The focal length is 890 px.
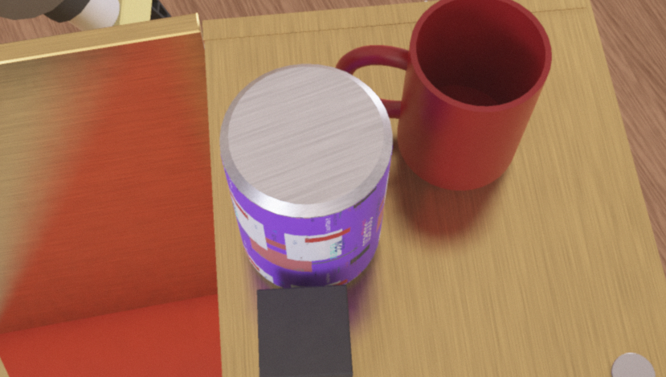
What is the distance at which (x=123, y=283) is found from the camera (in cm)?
88.3

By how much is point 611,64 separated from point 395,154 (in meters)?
1.452

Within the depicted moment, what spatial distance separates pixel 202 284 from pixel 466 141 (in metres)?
0.548

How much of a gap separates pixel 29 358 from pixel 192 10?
3.573 feet

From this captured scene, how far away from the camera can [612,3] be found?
1.887 meters

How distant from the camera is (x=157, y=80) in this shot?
1.864 ft

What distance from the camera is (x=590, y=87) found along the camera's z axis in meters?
0.514

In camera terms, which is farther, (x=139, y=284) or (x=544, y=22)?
(x=139, y=284)

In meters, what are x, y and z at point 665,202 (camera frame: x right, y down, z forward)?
(0.636, 0.026, 1.697)

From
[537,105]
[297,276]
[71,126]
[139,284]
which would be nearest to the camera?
[297,276]

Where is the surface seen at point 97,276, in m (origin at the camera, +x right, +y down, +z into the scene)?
(-0.225, 0.084, 0.852)

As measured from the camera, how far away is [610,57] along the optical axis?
1.831 meters

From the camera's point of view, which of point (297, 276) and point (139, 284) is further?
point (139, 284)

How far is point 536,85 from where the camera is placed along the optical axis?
16.25 inches

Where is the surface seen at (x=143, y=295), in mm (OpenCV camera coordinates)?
(-197, 111, 926)

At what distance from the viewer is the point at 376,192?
38.0cm

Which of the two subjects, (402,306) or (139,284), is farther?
(139,284)

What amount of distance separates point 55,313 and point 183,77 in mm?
450

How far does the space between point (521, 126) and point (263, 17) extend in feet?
0.587

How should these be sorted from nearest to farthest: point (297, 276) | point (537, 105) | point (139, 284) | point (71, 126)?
point (297, 276)
point (537, 105)
point (71, 126)
point (139, 284)

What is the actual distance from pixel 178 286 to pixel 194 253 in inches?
3.49

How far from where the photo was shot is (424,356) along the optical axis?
0.449m

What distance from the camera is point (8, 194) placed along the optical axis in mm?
669
